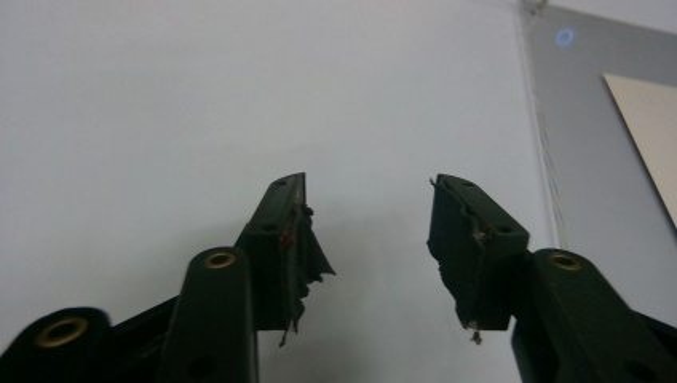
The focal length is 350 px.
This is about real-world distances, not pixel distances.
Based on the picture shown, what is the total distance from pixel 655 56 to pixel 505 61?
13.5 cm

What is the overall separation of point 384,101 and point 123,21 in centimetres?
17.4

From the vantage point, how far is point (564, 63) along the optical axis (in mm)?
251

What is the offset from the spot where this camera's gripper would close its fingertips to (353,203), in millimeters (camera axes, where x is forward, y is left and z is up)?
(50, 3, -3)

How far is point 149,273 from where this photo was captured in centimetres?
13.3

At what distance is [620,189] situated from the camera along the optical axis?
0.610ft

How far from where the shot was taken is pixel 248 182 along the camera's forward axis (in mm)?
161

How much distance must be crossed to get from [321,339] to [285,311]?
5.7 centimetres

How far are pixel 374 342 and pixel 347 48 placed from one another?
18.3 cm

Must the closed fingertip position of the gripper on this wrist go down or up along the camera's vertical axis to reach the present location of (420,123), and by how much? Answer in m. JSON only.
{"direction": "up", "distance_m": 0.041}

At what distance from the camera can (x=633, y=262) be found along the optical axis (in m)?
0.161

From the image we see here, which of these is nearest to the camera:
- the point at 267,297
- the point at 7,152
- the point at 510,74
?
the point at 267,297

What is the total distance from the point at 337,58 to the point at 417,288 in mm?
153

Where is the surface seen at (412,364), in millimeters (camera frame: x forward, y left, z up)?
(125, -27, -63)

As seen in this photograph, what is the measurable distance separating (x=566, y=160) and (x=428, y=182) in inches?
3.39

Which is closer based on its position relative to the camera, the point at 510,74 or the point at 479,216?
the point at 479,216

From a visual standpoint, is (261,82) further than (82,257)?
Yes

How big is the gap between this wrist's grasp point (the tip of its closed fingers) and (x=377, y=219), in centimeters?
4.9

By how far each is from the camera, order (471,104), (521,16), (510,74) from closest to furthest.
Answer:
(471,104) → (510,74) → (521,16)

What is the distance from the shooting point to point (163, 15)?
0.751 feet

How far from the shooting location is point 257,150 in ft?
0.566

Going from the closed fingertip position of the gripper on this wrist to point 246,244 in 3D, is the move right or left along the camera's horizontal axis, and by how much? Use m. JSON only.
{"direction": "left", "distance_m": 0.030}

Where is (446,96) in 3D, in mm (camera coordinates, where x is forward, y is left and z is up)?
(213, -66, 59)

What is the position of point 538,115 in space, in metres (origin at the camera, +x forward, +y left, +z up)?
(0.213, -0.124, 0.047)

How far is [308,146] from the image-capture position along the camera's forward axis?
17.8cm

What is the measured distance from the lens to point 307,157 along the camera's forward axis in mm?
174

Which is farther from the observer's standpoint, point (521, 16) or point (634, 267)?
point (521, 16)
